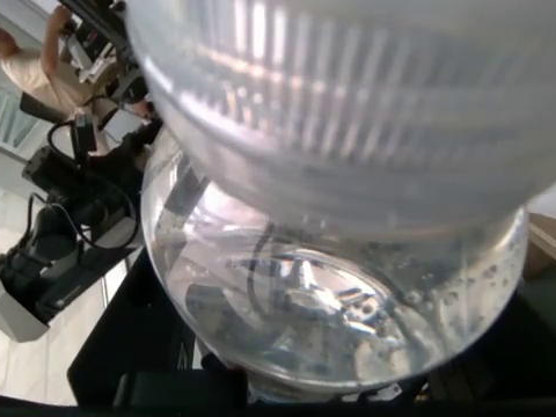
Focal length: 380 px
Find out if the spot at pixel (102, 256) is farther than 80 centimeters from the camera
no
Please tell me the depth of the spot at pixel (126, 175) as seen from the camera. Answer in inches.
About 19.8 inches.
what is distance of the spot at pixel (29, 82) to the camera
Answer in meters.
Looks like 2.111 meters.
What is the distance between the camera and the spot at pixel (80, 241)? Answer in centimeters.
48.6 centimeters or so.
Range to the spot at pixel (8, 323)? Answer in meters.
The spot at pixel (8, 323) sits about 0.514 meters away.
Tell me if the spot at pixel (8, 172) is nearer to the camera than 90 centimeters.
no
